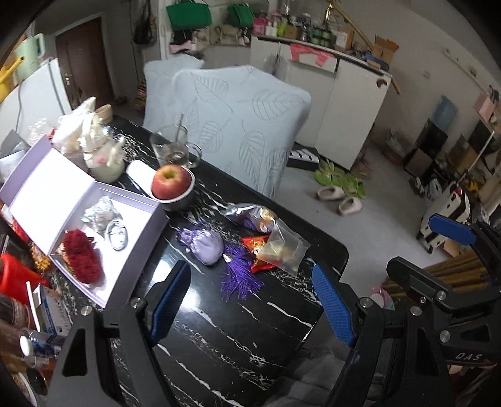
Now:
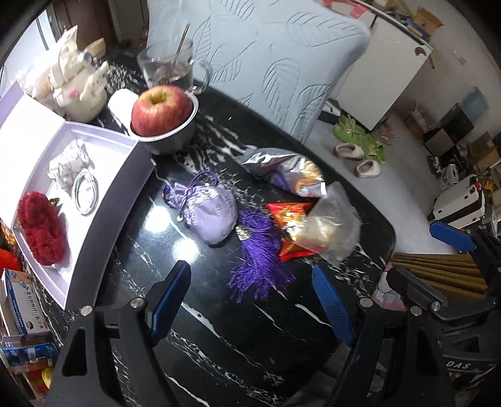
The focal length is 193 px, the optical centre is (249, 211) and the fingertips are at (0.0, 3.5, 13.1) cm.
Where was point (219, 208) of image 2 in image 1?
[211, 242]
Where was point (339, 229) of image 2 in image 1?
[285, 247]
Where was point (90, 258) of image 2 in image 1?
[125, 278]
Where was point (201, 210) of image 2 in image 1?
[200, 243]
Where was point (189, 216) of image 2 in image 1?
[193, 247]
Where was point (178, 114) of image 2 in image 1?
[182, 185]
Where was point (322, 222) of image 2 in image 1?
[273, 244]
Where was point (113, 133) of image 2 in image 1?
[135, 194]
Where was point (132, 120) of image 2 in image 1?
[153, 188]
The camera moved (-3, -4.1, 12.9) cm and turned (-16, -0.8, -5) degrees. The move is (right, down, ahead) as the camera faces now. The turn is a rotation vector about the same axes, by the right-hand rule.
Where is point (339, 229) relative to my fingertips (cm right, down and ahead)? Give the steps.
Same point in image 1: (285, 247)
Lens distortion: too large to triangulate
Estimated depth ≈ 18.0 cm
Right of the camera ≈ 9.1 cm
Down from the camera ≈ 1.8 cm
Offset = (right, down, depth) - fingertips = (9.1, 1.8, 18.0) - (0.0, 3.5, 13.1) = (9.1, -1.7, 4.9) cm
Would closing now pinch that exact spot? no
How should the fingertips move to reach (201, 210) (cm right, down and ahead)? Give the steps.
Same point in image 1: (200, 243)
Lens distortion: small
With the camera's turn undone = (200, 243) rotated by (16, 0.8, 5) degrees = (203, 185)
Disparity in y = 185 - 210 = -25 px
Pixels from centre = 185 - 211 = -26 px
Depth = (focal length · move down - pixels from centre · move ahead) / disparity = (193 · (-4.1) - (-26) · 12.9) / (-25) = (-791.3 - (-335.4)) / (-25) = -455.9 / (-25) = 18.2 cm
Right of the camera ≈ -4.7 cm
Down from the camera ≈ -0.1 cm
Offset = (right, down, depth) - fingertips = (-4.7, -0.1, 18.2) - (0.0, 3.5, 13.1) = (-4.7, -3.6, 5.1) cm
Would closing now pinch that exact spot? no
